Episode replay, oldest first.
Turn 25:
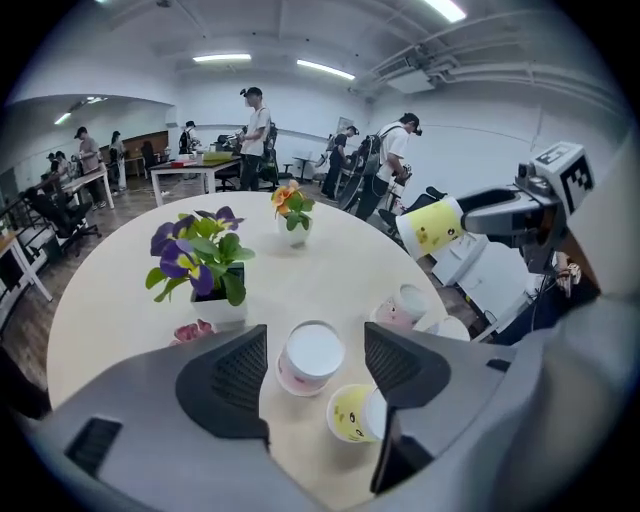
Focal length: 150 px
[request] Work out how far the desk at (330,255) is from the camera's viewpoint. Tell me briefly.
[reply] The camera is 38.5 cm from the desk at (330,255).
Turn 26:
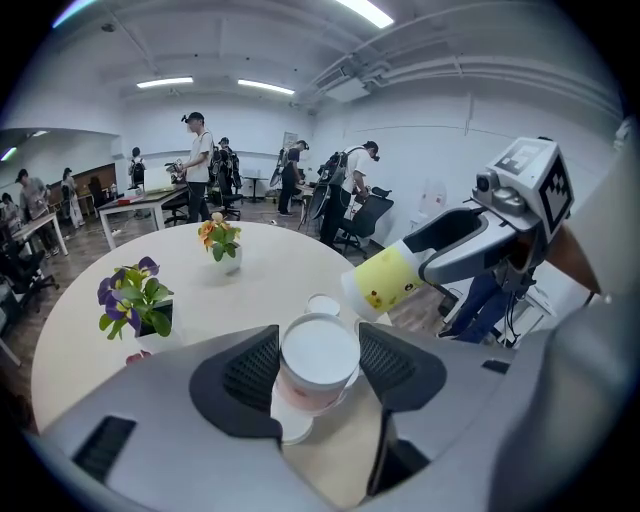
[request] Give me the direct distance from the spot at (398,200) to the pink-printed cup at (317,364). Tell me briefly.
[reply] approx 262.6 cm
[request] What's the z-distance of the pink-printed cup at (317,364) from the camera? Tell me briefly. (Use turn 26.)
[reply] Close to 7.5 cm.
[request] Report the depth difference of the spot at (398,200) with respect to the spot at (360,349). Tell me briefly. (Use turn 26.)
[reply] Estimated 208.9 cm.
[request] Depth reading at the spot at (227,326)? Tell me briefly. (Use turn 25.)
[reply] Estimated at 18.6 cm.
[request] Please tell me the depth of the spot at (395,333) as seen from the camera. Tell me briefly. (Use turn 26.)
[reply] That's 6.8 cm.
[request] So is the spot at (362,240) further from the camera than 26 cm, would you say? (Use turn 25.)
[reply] yes
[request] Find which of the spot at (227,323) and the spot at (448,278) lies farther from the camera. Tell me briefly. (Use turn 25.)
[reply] I think the spot at (448,278).
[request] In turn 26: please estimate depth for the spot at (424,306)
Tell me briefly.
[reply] About 146.5 cm.
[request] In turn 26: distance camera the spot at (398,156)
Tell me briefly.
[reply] 206.2 cm or so.
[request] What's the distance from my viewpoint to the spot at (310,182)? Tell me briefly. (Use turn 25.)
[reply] The camera is 461.2 cm from the spot at (310,182).
